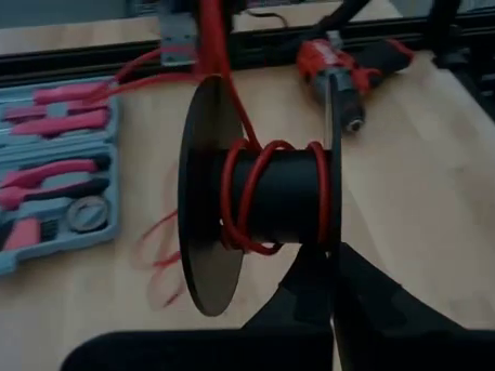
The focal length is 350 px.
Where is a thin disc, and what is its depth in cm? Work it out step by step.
Pixel: (213, 130)
Opposite edges: (209, 77), (211, 315)
Size in pixels = sqrt((211 - 209)^2 + (315 - 77)^2) = 238 px
Actual size: about 7.7 cm
Distance from the camera = focal length * actual size / size in pixels = 350 * 7.7 / 238 = 11.3 cm
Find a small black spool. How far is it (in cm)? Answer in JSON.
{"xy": [283, 215], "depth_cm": 10.8}
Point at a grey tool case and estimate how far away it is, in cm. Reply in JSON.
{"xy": [15, 225], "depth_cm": 34.3}
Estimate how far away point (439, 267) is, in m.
0.360
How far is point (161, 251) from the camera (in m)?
0.354
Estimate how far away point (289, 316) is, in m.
0.062
